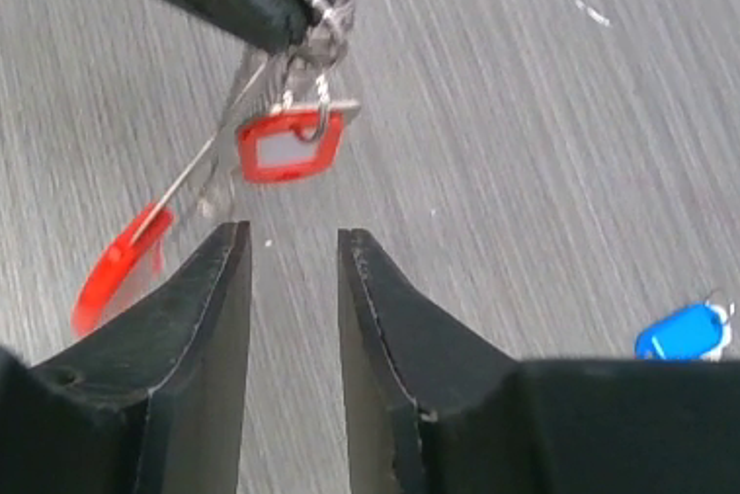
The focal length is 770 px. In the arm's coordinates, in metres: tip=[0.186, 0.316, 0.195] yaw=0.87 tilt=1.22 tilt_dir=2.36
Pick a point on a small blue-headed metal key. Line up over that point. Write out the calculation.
Small blue-headed metal key: pixel (692, 332)
Spot straight below the gripper: (205, 336)
Error right in the image ≈ 0.227 m
Error up in the image ≈ 0.008 m
Image right, in the arm's axes = (cos(yaw), sin(yaw)) = (cos(0.87), sin(0.87)) = (0.645, 0.764)
Image up, in the arm's axes = (-sin(yaw), cos(yaw)) = (-0.764, 0.645)
Move = error right × image right + error up × image up = 0.227 × (0.645, 0.764) + 0.008 × (-0.764, 0.645) = (0.140, 0.179) m
Goal = tip + move = (0.186, 0.316) + (0.140, 0.179) = (0.326, 0.495) m
Distance to move = √(0.140² + 0.179²) = 0.227 m
Lined up before the move (within 0.02 m)? 0.227 ≥ 0.02, so no
